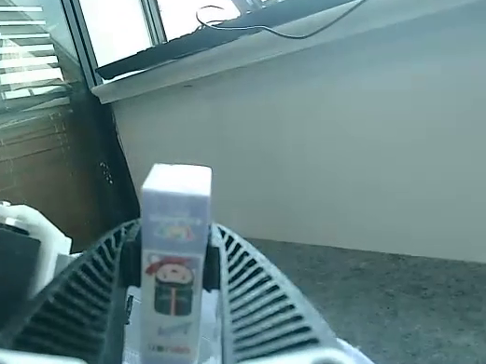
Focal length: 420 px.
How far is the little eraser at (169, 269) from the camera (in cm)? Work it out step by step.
Actual span: about 1.7 cm
Edges: (141, 269), (204, 269)
Span in pixels = 204 - 141 = 63 px
Distance from the camera = focal length * actual span / span in pixels = 420 * 1.7 / 63 = 11.3 cm
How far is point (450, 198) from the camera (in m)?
0.408
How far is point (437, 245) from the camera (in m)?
0.434
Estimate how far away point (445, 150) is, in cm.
39.3
